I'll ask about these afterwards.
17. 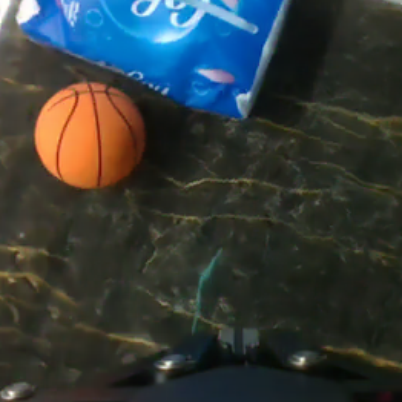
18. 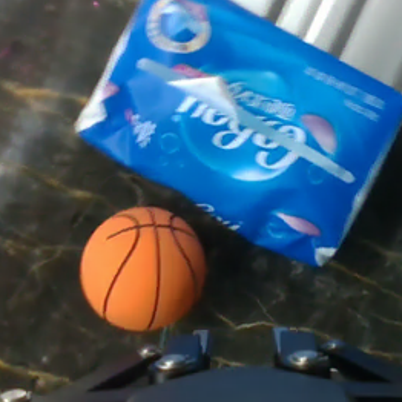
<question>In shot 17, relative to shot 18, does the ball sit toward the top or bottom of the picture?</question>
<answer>top</answer>
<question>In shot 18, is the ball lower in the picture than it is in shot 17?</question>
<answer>yes</answer>
